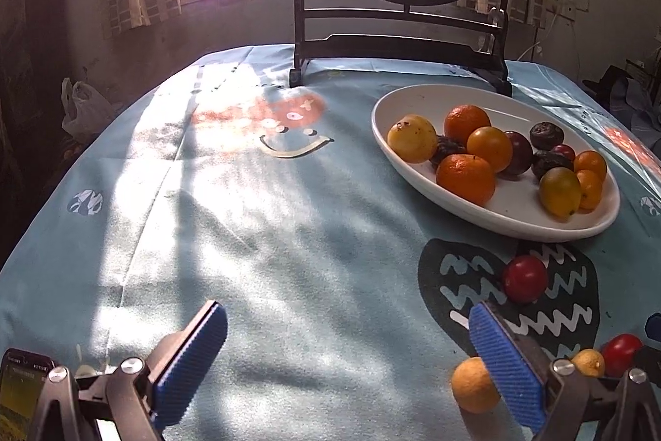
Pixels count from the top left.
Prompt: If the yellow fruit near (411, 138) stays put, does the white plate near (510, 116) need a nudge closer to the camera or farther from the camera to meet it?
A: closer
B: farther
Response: A: closer

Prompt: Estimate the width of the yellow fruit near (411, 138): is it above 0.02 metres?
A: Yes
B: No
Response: A: Yes

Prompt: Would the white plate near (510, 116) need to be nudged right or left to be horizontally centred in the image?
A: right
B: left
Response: B: left

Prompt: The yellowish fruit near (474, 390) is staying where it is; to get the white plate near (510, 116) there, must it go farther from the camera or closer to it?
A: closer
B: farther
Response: A: closer

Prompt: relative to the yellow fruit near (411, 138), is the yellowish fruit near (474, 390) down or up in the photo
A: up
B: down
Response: B: down

